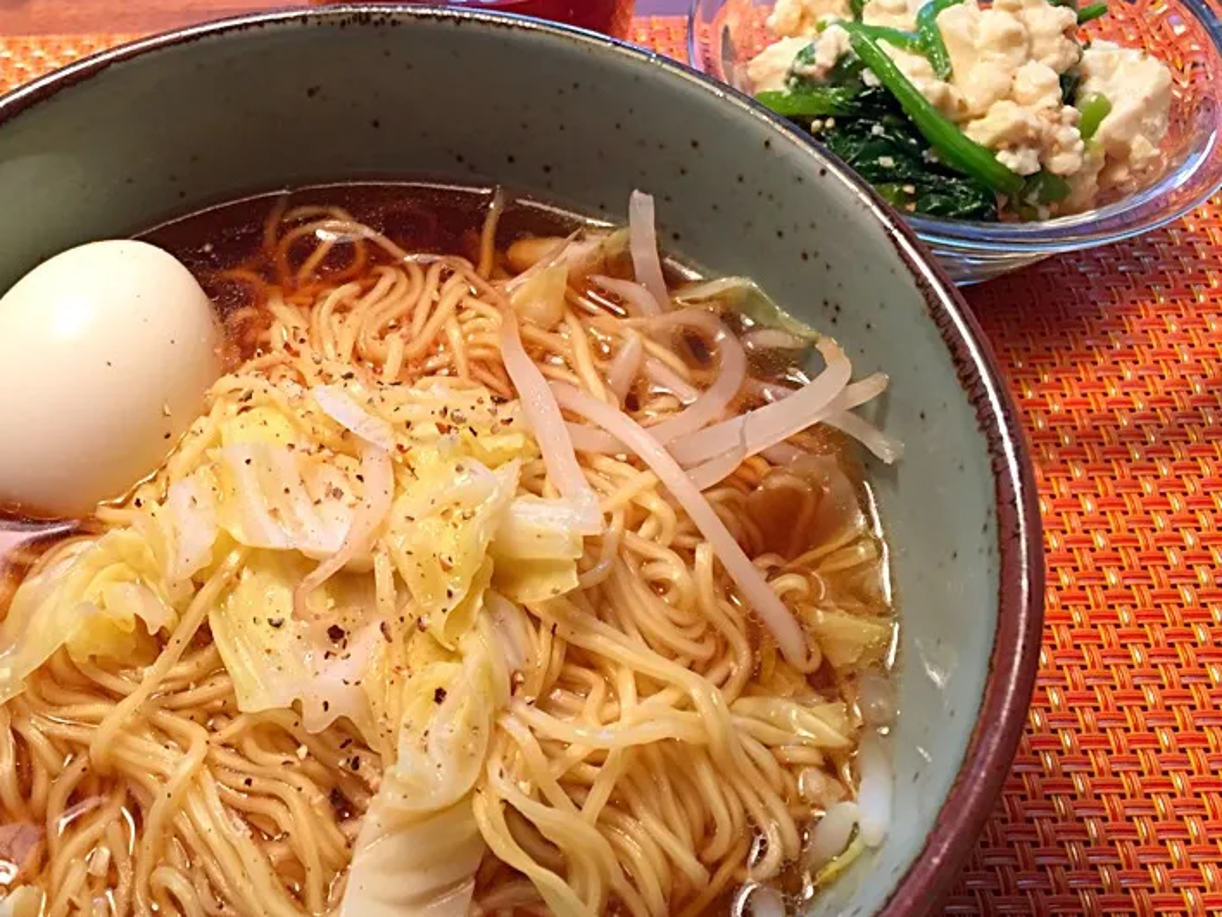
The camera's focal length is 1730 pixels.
Report the depth value at the spinach and tofu salad located at (962, 88). Answer: About 33.8 cm.
